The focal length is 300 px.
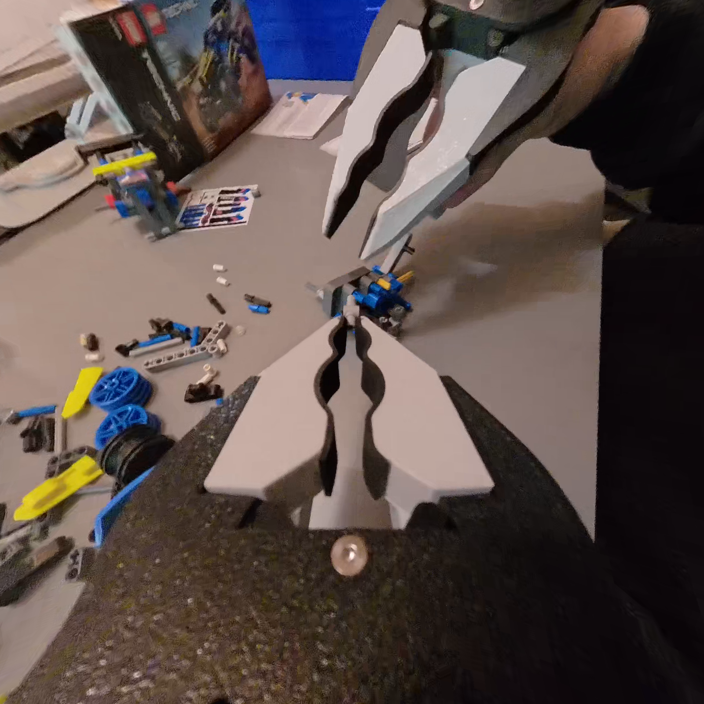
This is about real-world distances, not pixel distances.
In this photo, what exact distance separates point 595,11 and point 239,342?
248mm

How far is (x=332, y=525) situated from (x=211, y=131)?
0.476 m

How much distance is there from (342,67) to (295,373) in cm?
63.1

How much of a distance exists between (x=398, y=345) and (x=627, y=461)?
146mm

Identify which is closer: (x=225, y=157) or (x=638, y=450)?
(x=638, y=450)

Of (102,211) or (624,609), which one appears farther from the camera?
(102,211)

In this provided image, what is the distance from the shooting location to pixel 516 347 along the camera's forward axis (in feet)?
0.663

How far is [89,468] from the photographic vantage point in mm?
175

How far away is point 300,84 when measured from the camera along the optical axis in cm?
52.6

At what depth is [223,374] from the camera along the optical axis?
0.212 m

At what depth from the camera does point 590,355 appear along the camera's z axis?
0.194 m

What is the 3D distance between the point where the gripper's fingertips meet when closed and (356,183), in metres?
0.075

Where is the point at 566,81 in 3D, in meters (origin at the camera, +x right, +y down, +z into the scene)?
(0.110, -0.138, 0.151)

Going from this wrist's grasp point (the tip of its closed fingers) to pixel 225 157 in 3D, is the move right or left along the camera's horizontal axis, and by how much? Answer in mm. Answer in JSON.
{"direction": "left", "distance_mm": 172}

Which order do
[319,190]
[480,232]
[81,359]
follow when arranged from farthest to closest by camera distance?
[319,190] > [480,232] > [81,359]

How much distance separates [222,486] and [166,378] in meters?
0.184

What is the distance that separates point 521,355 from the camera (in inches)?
7.82

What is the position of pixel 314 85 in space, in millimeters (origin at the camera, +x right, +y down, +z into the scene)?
(-67, -470, 520)

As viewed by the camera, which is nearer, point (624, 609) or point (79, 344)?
point (624, 609)

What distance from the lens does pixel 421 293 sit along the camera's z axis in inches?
9.31

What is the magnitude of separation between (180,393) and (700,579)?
0.284 meters

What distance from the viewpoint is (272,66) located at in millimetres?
539

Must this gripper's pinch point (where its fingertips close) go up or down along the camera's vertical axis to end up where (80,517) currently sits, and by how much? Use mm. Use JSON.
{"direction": "down", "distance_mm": 109}

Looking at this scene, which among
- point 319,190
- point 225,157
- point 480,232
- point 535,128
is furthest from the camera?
point 225,157

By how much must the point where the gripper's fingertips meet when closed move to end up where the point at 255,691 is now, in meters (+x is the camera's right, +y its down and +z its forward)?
(-0.012, 0.057, -0.115)

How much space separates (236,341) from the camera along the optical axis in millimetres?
228

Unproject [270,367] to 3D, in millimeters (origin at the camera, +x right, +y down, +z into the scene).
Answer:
(-28, 5, 101)
